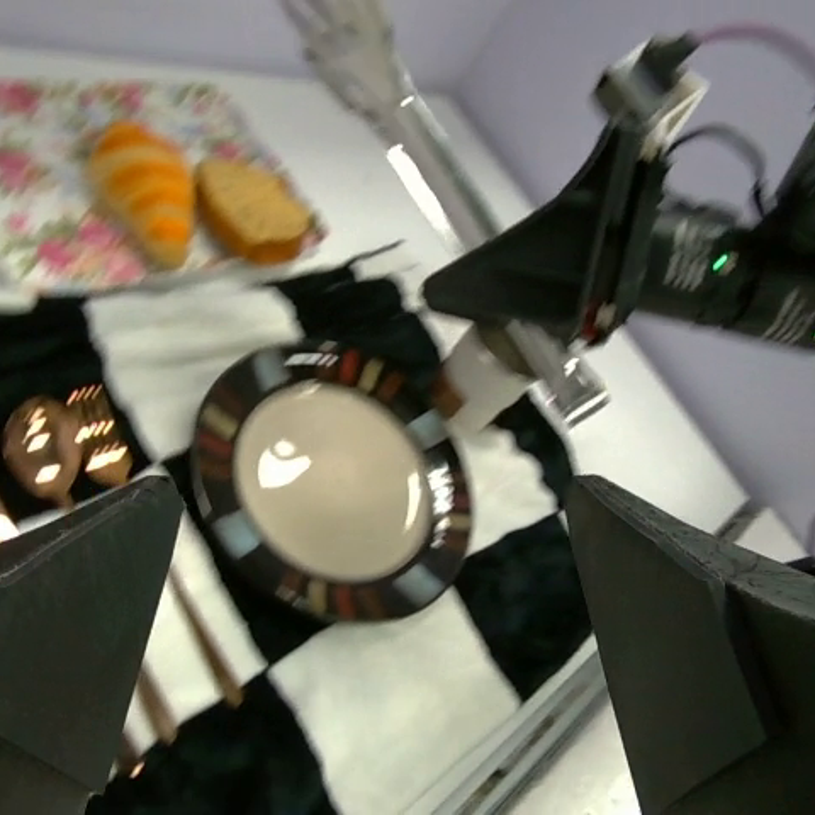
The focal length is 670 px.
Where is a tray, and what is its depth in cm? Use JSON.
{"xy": [4, 143], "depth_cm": 50.8}
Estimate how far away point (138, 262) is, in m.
0.517
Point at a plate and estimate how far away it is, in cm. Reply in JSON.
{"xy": [331, 491], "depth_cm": 48.2}
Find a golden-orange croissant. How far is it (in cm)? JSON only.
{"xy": [140, 174], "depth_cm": 51.0}
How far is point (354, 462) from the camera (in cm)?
50.5
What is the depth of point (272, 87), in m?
0.741
